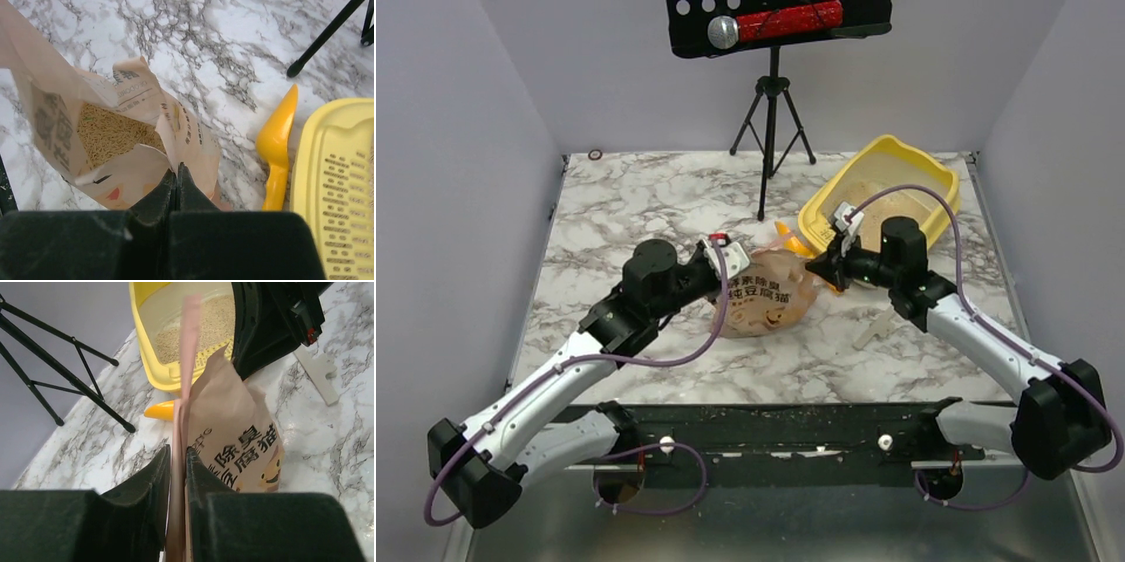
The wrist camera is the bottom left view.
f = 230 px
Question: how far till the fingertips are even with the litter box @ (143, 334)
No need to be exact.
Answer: 36 centimeters.

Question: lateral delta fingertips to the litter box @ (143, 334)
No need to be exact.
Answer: 9 centimeters left.

